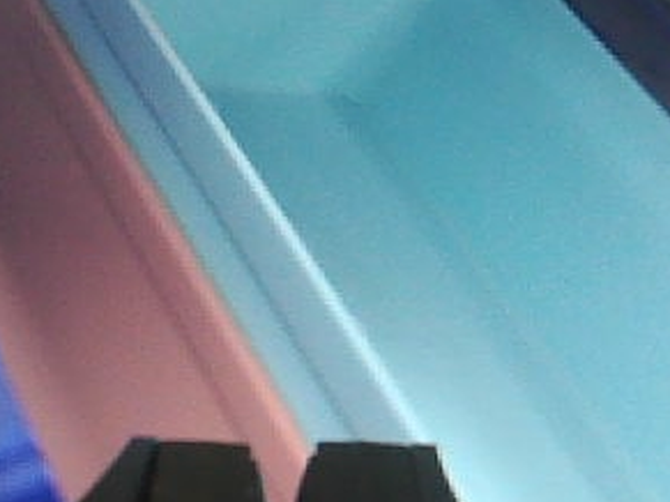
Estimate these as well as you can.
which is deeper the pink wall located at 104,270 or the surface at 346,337 pink wall located at 104,270
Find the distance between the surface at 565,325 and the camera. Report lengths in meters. 0.433
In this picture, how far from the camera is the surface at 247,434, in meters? 0.286
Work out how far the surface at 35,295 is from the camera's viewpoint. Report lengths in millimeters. 365
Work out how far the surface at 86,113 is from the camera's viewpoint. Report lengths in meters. 0.328
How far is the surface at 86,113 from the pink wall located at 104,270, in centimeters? 4.6
